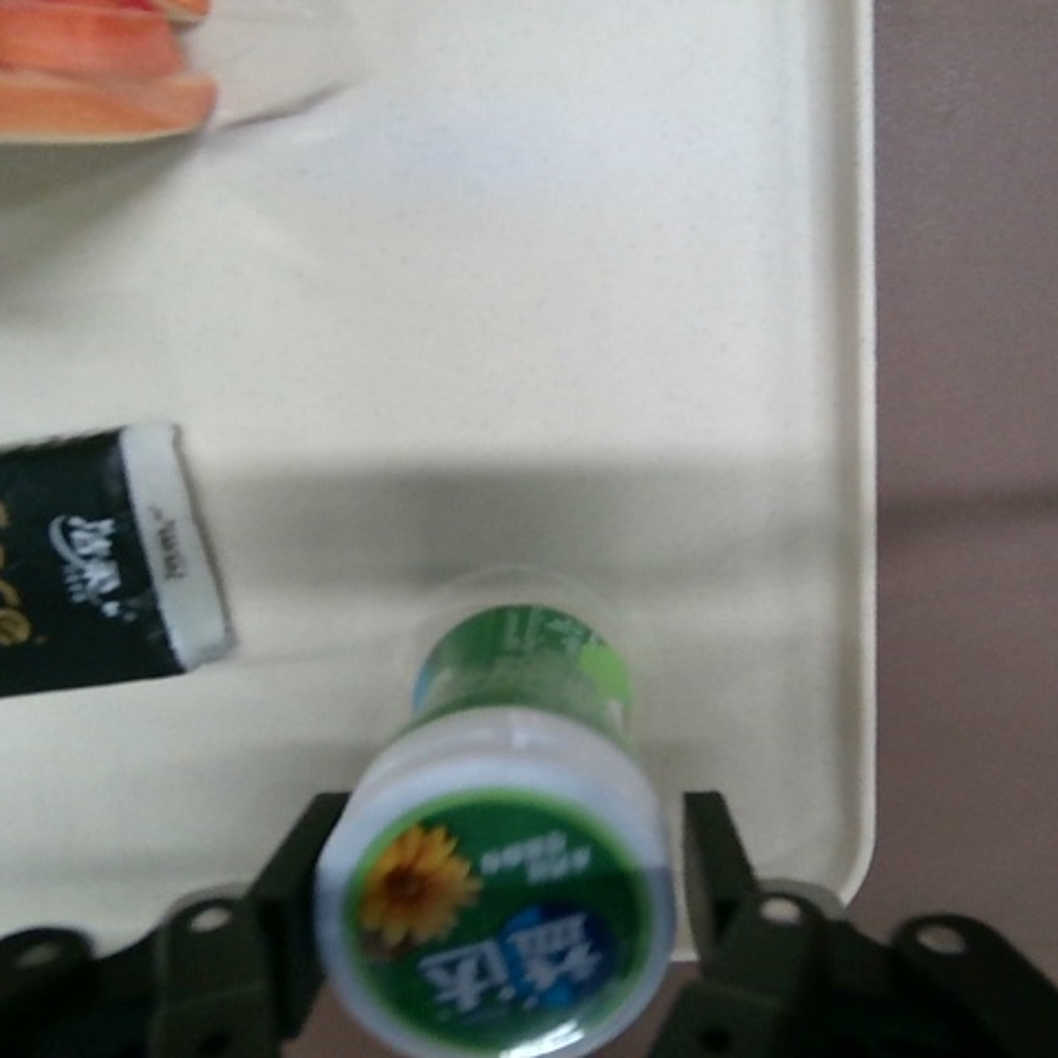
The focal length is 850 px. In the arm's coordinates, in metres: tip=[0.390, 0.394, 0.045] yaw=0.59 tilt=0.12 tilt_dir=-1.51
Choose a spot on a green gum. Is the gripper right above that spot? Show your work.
Green gum: pixel (499, 904)
Going straight down, the gripper lands at: (525, 821)
Gap right in the image ≈ 0.001 m
Gap up in the image ≈ 0.007 m, ignoring height (the point only appears below the landing spot because of the viewpoint)
Image right, in the arm's axes = (cos(yaw), sin(yaw)) = (cos(0.59), sin(0.59)) = (0.831, 0.556)
Image up, in the arm's axes = (-sin(yaw), cos(yaw)) = (-0.556, 0.831)
Move = gap right × image right + gap up × image up = 0.001 × (0.831, 0.556) + 0.007 × (-0.556, 0.831) = (-0.003, 0.006) m
Goal = tip + move = (0.390, 0.394) + (-0.003, 0.006) = (0.387, 0.400) m
Length of the move = √((-0.003)² + 0.006²) = 0.007 m
Lined up (within 0.02 m)? 0.007 < 0.02, so yes
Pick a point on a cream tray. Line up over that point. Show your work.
Cream tray: pixel (591, 331)
Going straight down, the gripper lands at: (525, 821)
Gap right in the image ≈ 0.012 m
Gap up in the image ≈ 0.087 m
Image right, in the arm's axes = (cos(yaw), sin(yaw)) = (cos(0.59), sin(0.59)) = (0.831, 0.556)
Image up, in the arm's axes = (-sin(yaw), cos(yaw)) = (-0.556, 0.831)
Move = gap right × image right + gap up × image up = 0.012 × (0.831, 0.556) + 0.087 × (-0.556, 0.831) = (-0.038, 0.079) m
Goal = tip + move = (0.390, 0.394) + (-0.038, 0.079) = (0.352, 0.473) m
Length of the move = √((-0.038)² + 0.079²) = 0.088 m
Lined up already (within 0.02 m)? 0.088 ≥ 0.02, so no
